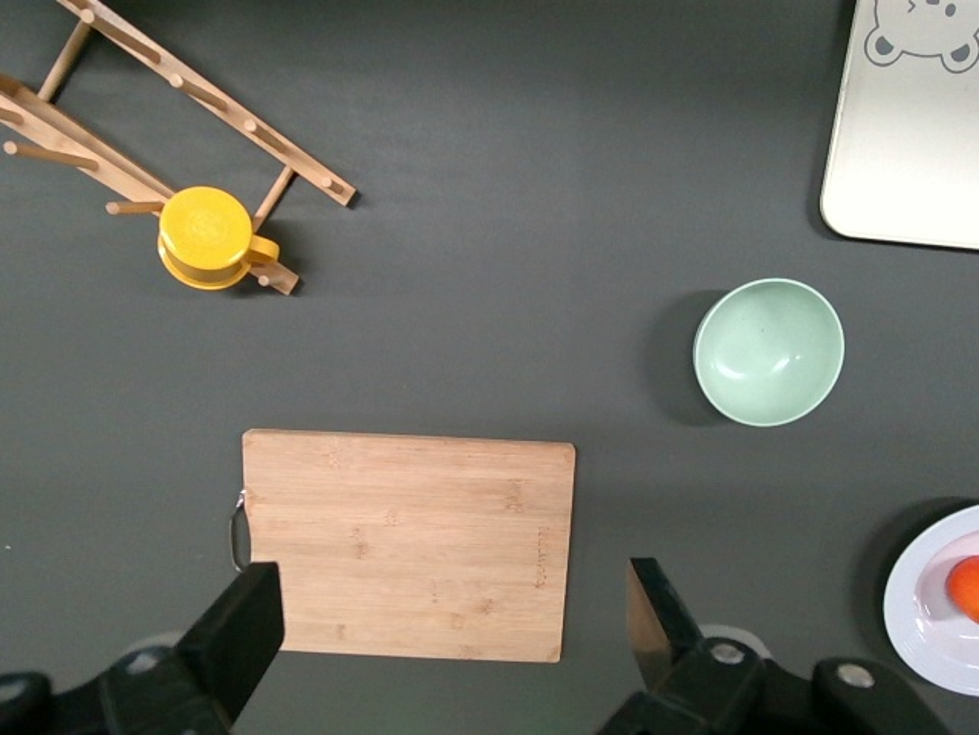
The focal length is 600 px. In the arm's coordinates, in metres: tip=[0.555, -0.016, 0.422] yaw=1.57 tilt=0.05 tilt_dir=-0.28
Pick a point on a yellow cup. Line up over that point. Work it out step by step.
Yellow cup: pixel (208, 245)
Going straight down, the gripper lands at: (490, 375)
Error right in the image ≈ -0.218 m
Error up in the image ≈ 0.125 m
Image right, in the arm's axes = (cos(yaw), sin(yaw)) = (cos(1.57), sin(1.57)) = (0.001, 1.000)
Image up, in the arm's axes = (-sin(yaw), cos(yaw)) = (-1.000, 0.001)
Move = error right * image right + error up * image up = -0.218 * (0.001, 1.000) + 0.125 * (-1.000, 0.001) = (-0.125, -0.218) m
Goal = tip + move = (0.555, -0.016) + (-0.125, -0.218) = (0.430, -0.234) m
Distance to move = sqrt((-0.125)^2 + (-0.218)^2) = 0.251 m
Lined up to begin with (within 0.02 m)? 0.251 >= 0.02, so no
